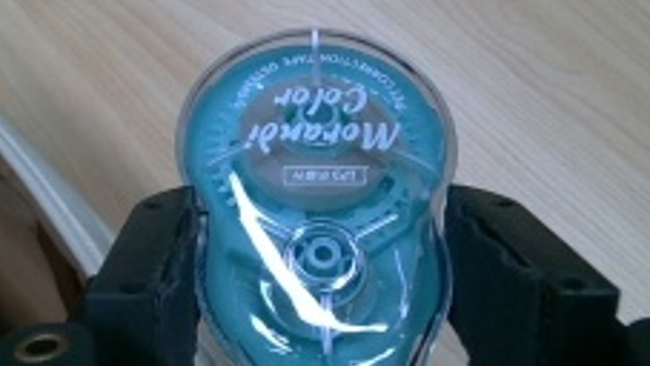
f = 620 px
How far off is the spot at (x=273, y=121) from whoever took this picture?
9.0 centimeters

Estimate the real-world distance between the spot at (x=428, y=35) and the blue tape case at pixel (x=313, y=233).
24.1 centimeters

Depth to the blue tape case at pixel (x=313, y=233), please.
8.7 centimeters

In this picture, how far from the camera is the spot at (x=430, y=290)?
8.9 centimeters

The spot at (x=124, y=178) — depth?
27.3 centimeters

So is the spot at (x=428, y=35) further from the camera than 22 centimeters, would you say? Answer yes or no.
Yes

